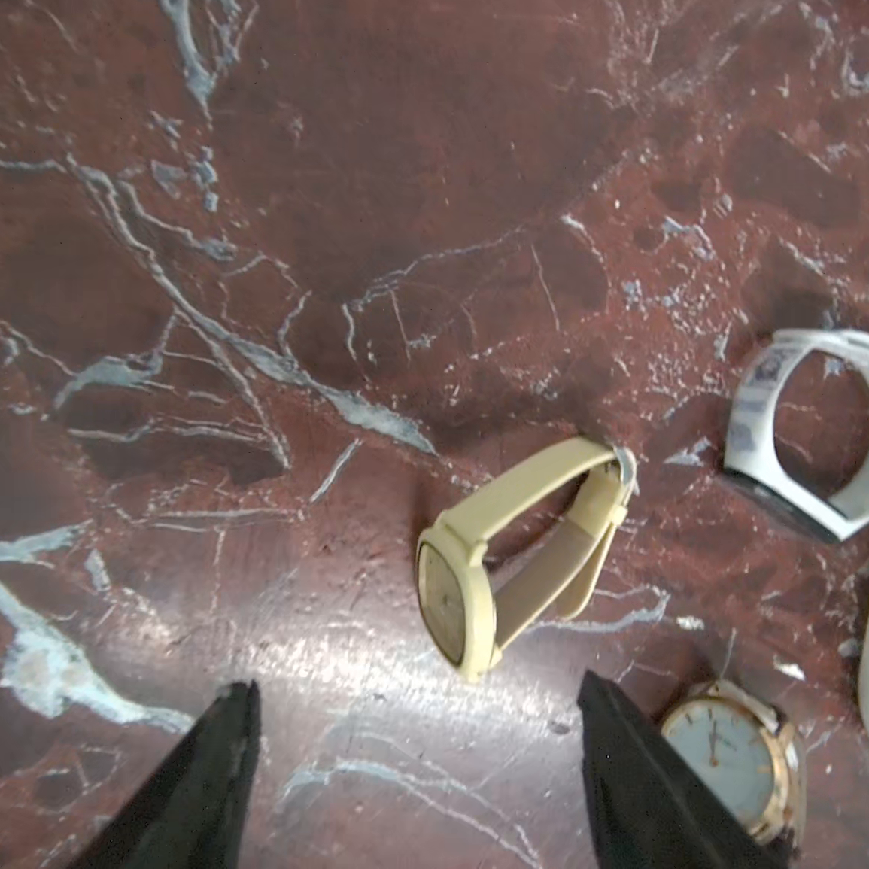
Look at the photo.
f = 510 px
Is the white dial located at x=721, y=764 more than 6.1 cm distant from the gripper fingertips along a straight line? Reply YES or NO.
YES
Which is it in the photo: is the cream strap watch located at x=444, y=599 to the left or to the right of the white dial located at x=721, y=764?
left
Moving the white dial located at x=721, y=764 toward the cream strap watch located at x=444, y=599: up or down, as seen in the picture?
up
